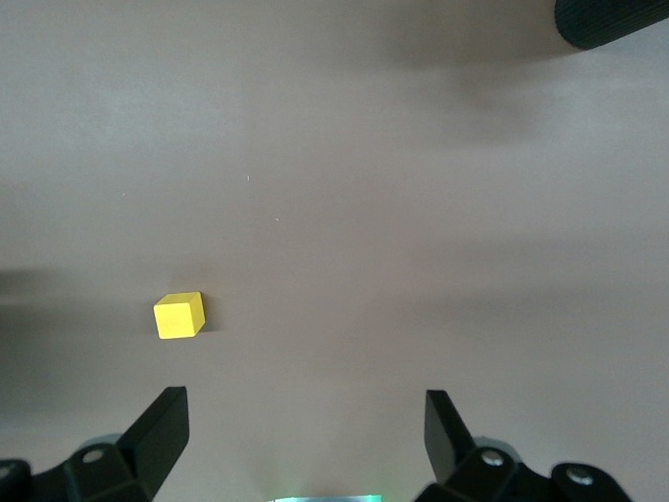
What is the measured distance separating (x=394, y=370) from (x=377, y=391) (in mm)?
43

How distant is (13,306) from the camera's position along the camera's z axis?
58.7 centimetres

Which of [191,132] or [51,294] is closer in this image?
[191,132]

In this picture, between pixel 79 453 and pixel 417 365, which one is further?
pixel 417 365

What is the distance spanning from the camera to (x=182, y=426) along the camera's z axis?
148 millimetres

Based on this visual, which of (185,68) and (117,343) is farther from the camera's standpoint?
(117,343)

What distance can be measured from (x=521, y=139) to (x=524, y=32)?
0.436ft

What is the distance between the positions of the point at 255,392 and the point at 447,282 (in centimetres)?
33.5

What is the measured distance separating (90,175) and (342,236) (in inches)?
13.95

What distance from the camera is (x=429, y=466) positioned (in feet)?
2.143

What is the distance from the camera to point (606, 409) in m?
0.633

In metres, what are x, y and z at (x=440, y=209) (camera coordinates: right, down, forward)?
(0.144, -0.060, 0.562)

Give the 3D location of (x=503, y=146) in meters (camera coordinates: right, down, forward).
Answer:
(0.225, -0.143, 0.545)

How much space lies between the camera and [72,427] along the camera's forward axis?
632 millimetres

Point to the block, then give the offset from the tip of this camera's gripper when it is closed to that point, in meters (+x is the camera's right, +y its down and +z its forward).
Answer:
(179, 316), offset (-0.200, 0.025, 0.374)

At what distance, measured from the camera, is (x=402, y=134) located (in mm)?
540

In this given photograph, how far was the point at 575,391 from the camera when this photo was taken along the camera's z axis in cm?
62.6

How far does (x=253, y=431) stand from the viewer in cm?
63.6
